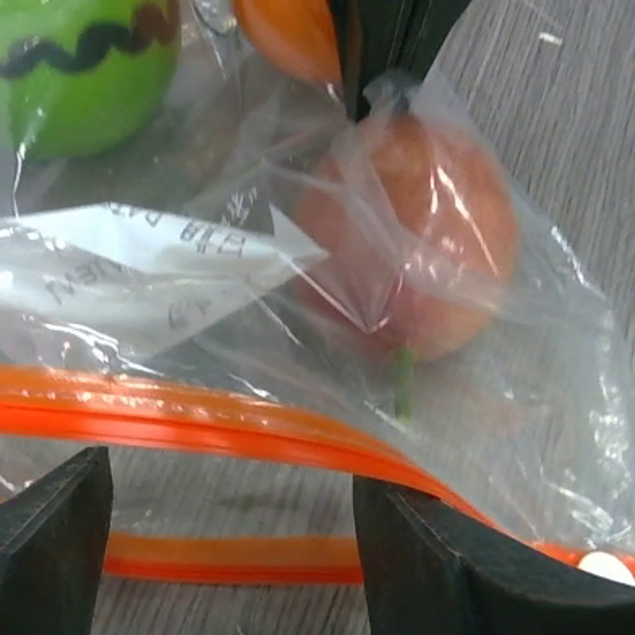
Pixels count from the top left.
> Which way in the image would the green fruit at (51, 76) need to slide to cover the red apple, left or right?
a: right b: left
a
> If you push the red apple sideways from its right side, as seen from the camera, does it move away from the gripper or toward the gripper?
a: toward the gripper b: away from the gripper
a
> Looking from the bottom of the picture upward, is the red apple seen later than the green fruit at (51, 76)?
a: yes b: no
b
